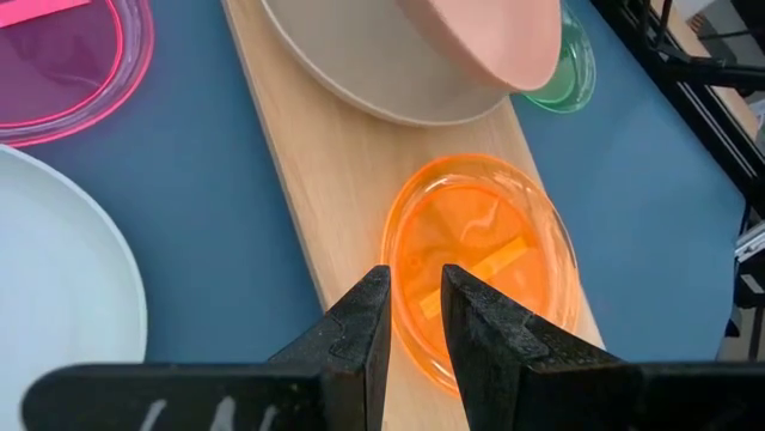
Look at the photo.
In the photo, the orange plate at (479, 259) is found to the right of the gripper.
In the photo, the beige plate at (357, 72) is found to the left of the gripper.
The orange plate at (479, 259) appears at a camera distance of 10.3 inches.
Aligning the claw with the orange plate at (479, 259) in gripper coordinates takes 2.1 inches right and 2.3 inches down.
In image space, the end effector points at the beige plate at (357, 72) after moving up.
